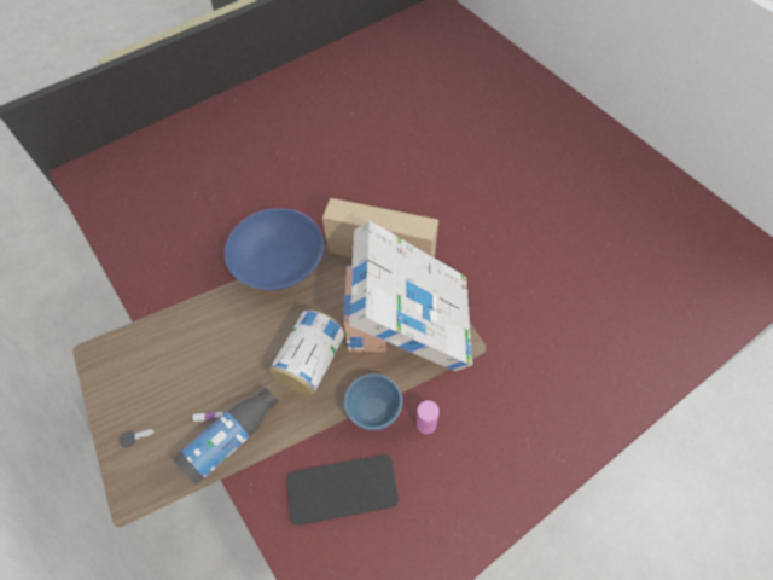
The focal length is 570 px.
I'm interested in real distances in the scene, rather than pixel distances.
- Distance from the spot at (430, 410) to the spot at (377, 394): 10.2 centimeters
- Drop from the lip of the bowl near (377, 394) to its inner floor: 3.9 centimeters
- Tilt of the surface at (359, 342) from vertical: 0°
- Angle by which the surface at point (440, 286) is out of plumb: 46°
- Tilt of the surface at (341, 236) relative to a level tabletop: 90°
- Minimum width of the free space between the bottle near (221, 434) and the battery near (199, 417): 1.1 centimeters
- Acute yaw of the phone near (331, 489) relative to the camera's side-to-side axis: 10°
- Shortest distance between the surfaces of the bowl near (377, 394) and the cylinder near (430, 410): 2.5 centimeters
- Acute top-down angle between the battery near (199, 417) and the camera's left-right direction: 6°
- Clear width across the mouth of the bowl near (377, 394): 7.7 centimeters
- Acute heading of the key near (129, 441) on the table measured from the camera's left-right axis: 17°
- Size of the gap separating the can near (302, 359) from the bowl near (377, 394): 4.6 centimeters
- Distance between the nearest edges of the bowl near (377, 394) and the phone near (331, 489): 3.6 centimeters
